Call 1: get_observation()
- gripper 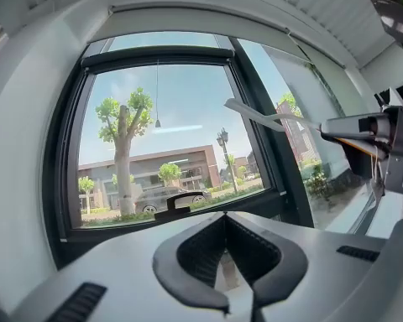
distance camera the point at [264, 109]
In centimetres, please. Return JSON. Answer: {"value_cm": 47.5}
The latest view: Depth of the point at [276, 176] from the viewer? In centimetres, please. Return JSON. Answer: {"value_cm": 43.9}
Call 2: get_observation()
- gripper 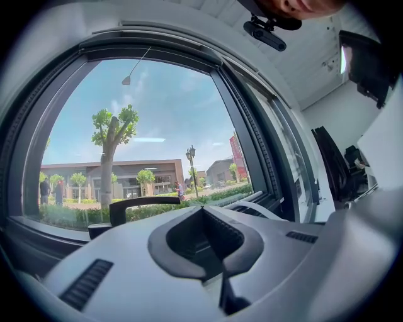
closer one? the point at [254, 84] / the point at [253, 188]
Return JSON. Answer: {"value": "point at [253, 188]"}
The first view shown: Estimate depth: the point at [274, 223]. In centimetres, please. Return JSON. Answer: {"value_cm": 7.6}
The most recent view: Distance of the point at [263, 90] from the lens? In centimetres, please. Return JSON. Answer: {"value_cm": 130.1}
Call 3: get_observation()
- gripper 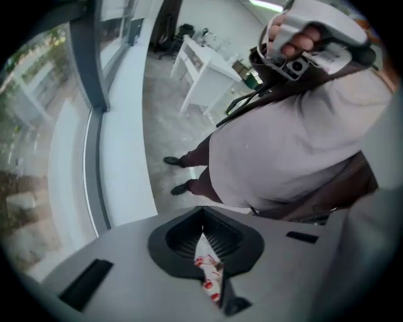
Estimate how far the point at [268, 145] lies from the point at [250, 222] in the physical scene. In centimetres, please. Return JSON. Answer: {"value_cm": 22.9}
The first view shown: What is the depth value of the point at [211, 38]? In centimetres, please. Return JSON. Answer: {"value_cm": 60.9}
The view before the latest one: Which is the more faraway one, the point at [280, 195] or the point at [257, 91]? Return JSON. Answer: {"value": "point at [257, 91]"}
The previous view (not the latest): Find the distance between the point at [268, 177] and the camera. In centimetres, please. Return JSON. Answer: {"value_cm": 27.0}
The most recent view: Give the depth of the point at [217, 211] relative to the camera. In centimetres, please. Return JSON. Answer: {"value_cm": 8.9}
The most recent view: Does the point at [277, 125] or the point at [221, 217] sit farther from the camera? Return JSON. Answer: {"value": "point at [277, 125]"}
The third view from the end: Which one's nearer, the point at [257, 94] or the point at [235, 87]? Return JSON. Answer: {"value": "point at [257, 94]"}
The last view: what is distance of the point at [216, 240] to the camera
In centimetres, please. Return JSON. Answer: {"value_cm": 7.9}
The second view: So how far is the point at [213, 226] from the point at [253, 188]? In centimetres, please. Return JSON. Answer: {"value_cm": 29.2}
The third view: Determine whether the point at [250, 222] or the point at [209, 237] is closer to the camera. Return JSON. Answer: {"value": "point at [250, 222]"}
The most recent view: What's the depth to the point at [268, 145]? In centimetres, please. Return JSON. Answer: {"value_cm": 22.1}
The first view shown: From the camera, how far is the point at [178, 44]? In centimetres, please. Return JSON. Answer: {"value_cm": 54.0}
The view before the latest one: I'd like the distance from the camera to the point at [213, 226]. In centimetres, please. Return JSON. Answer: {"value_cm": 8.1}
